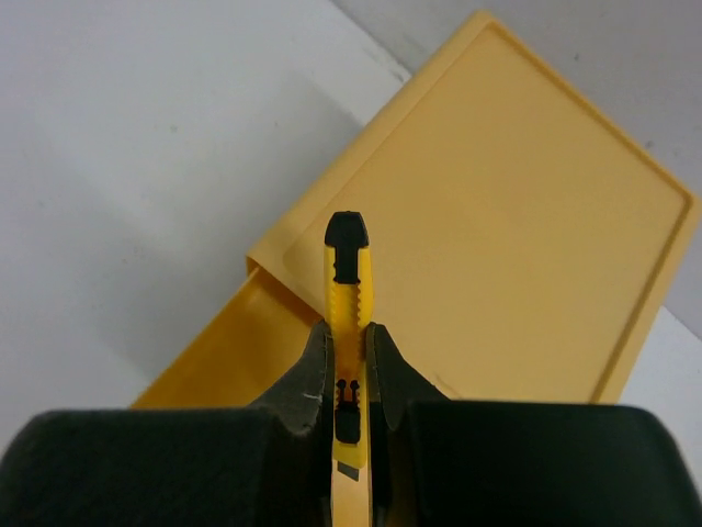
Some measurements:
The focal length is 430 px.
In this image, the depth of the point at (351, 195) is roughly 20.8 cm.
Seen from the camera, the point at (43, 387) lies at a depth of 34.1 cm.
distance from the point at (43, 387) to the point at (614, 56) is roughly 54.0 cm
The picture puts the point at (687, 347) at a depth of 49.5 cm.
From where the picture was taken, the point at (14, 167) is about 37.4 cm away.
